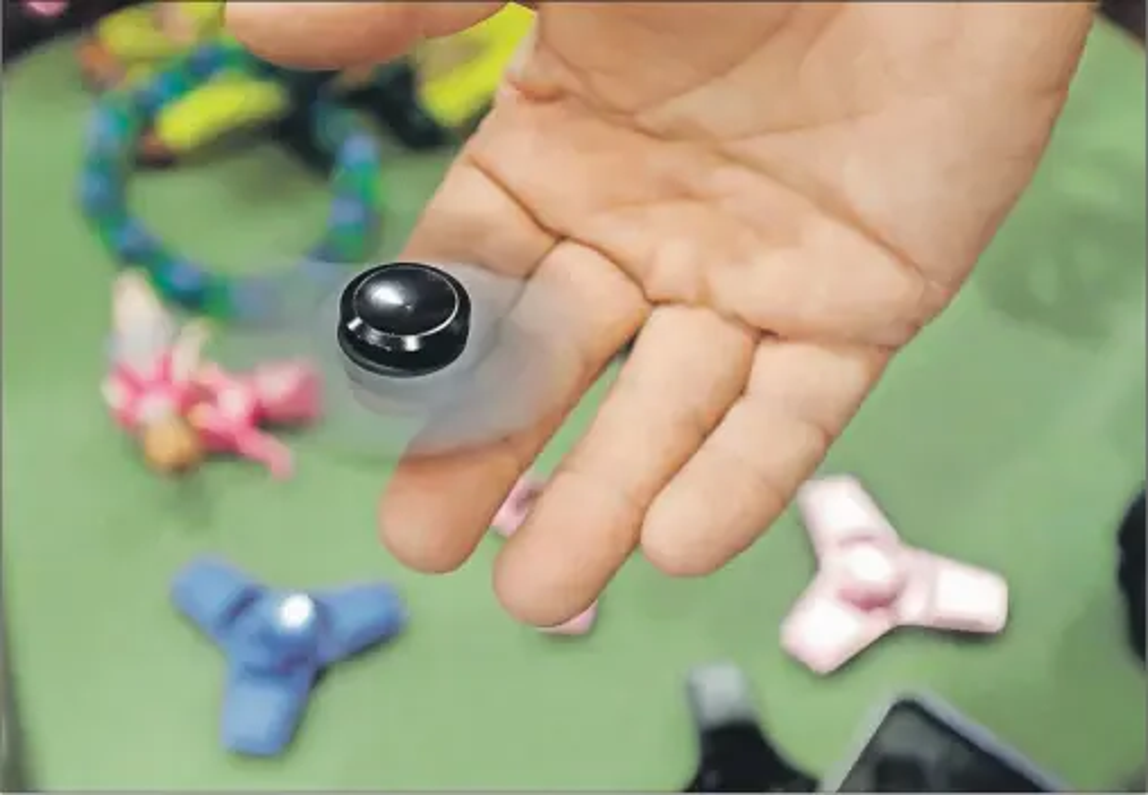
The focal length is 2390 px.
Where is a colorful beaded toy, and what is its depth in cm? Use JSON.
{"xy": [186, 272], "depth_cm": 68.1}
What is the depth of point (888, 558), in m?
0.641
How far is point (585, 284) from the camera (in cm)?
46.6
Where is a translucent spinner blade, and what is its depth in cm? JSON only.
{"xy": [435, 397], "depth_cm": 43.9}
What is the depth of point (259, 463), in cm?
64.2
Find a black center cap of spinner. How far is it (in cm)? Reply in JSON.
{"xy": [404, 320], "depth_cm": 42.2}
